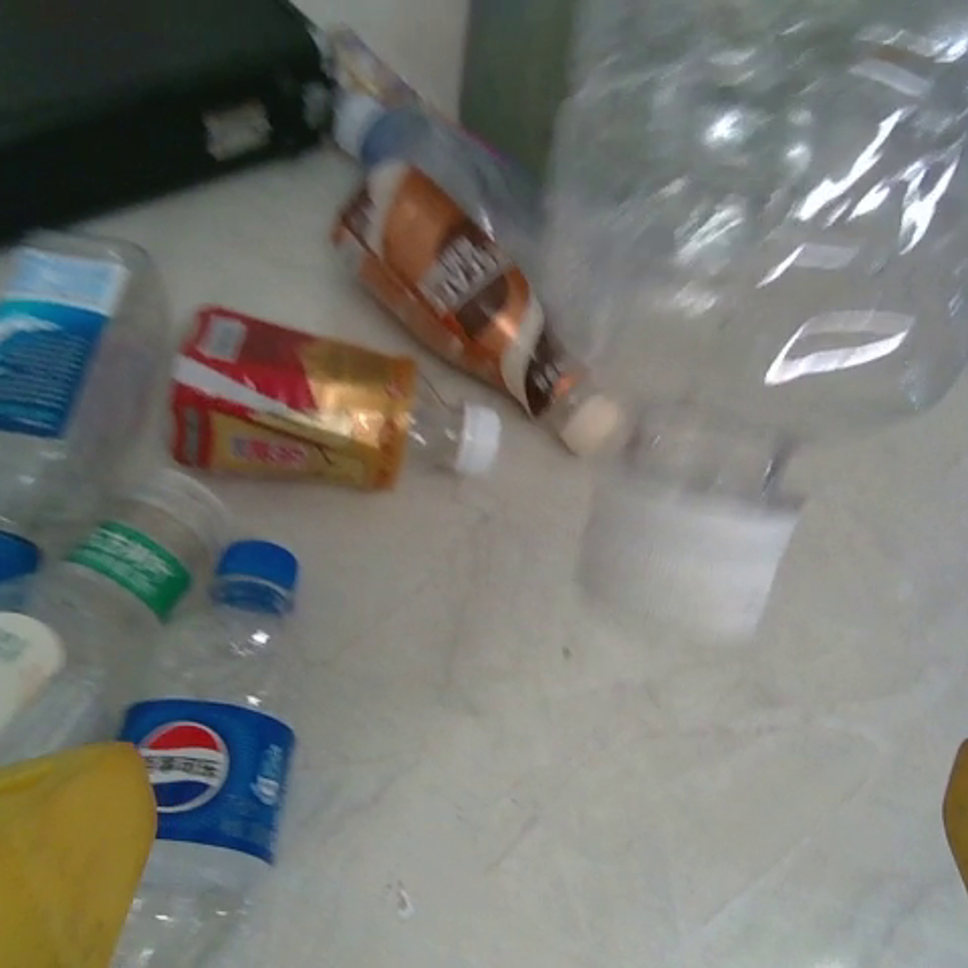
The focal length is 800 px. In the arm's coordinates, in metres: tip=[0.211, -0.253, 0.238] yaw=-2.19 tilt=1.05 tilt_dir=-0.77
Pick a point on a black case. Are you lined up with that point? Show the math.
Black case: at (57, 111)
Going straight down, the gripper lands at: (382, 928)
Offset right in the image ≈ -0.177 m
Offset up in the image ≈ 0.300 m
Image right, in the arm's axes = (cos(yaw), sin(yaw)) = (cos(-2.19), sin(-2.19)) = (-0.580, -0.814)
Image up, in the arm's axes = (-sin(yaw), cos(yaw)) = (0.814, -0.580)
Move = offset right × image right + offset up × image up = -0.177 × (-0.580, -0.814) + 0.300 × (0.814, -0.580) = (0.347, -0.030) m
Target = tip + move = (0.211, -0.253) + (0.347, -0.030) = (0.558, -0.283) m
Length of the move = √(0.347² + (-0.030)²) = 0.348 m
Lined up (within 0.02 m)? 0.348 ≥ 0.02, so no
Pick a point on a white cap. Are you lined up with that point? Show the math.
White cap: at (482, 428)
Going straight down, the gripper lands at: (382, 928)
Offset right in the image ≈ 0.020 m
Offset up in the image ≈ 0.186 m
Image right, in the arm's axes = (cos(yaw), sin(yaw)) = (cos(-2.19), sin(-2.19)) = (-0.580, -0.814)
Image up, in the arm's axes = (-sin(yaw), cos(yaw)) = (0.814, -0.580)
Move = offset right × image right + offset up × image up = 0.020 × (-0.580, -0.814) + 0.186 × (0.814, -0.580) = (0.140, -0.124) m
Target = tip + move = (0.211, -0.253) + (0.140, -0.124) = (0.351, -0.377) m
Length of the move = √(0.140² + (-0.124)²) = 0.187 m
Lined up (within 0.02 m)? 0.187 ≥ 0.02, so no
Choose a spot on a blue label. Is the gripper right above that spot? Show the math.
Blue label: at (218, 757)
Going straight down, the gripper lands at: (382, 928)
Offset right in the image ≈ -0.057 m
Offset up in the image ≈ 0.040 m
Image right, in the arm's axes = (cos(yaw), sin(yaw)) = (cos(-2.19), sin(-2.19)) = (-0.580, -0.814)
Image up, in the arm's axes = (-sin(yaw), cos(yaw)) = (0.814, -0.580)
Move = offset right × image right + offset up × image up = -0.057 × (-0.580, -0.814) + 0.040 × (0.814, -0.580) = (0.066, 0.023) m
Target = tip + move = (0.211, -0.253) + (0.066, 0.023) = (0.277, -0.230) m
Length of the move = √(0.066² + 0.023²) = 0.070 m
Lined up (within 0.02 m)? 0.070 ≥ 0.02, so no
